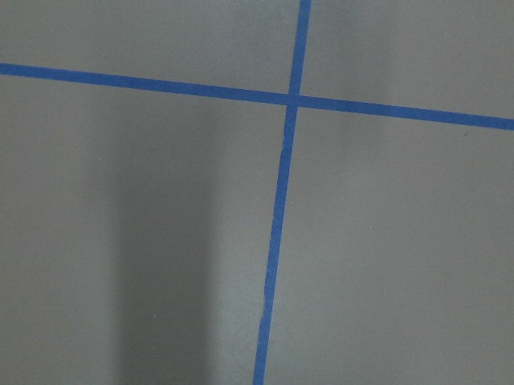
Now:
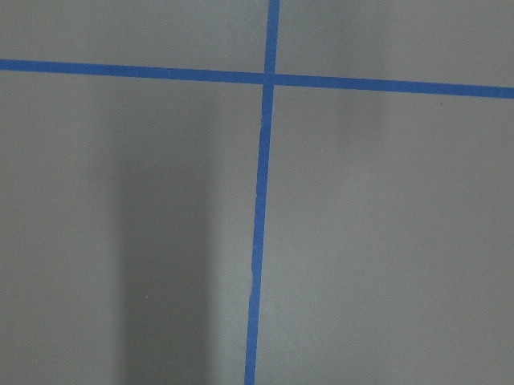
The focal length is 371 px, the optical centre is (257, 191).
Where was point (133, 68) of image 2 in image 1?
[153, 81]
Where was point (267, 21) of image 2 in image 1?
[294, 41]
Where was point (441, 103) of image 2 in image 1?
[466, 135]
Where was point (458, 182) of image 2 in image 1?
[479, 215]
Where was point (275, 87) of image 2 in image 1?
[299, 108]
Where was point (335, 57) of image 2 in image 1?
[361, 81]
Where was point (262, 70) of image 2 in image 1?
[286, 91]
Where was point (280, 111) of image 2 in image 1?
[302, 134]
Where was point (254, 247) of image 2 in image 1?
[268, 272]
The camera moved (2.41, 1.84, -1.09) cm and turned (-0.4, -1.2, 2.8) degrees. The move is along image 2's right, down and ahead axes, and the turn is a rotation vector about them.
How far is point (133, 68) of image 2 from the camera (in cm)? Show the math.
Same point in image 1: (153, 81)
Lens distortion: small
With the camera's turn undone = (153, 81) rotated by (0.4, 1.2, -2.8) degrees = (156, 84)
Disparity in x = 156 − 133 = 23 px
Pixels from centre = 156 − 257 = -101 px
Depth = (focal length × move right − pixels from centre × move ahead) / disparity = (371 × 2.41 − (-101) × (-1.09)) / 23 = (894.11 − 110.09) / 23 = 784.02 / 23 = 34.1 cm
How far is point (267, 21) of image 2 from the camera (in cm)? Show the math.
Same point in image 1: (294, 41)
Lens distortion: small
With the camera's turn undone = (294, 41) rotated by (0.4, 1.2, -2.8) degrees = (294, 36)
Disparity in x = 294 − 267 = 27 px
Pixels from centre = 294 − 257 = 37 px
Depth = (focal length × move right − pixels from centre × move ahead) / disparity = (371 × 2.41 − 37 × (-1.09)) / 27 = (894.11 − (-40.33)) / 27 = 934.44 / 27 = 34.6 cm
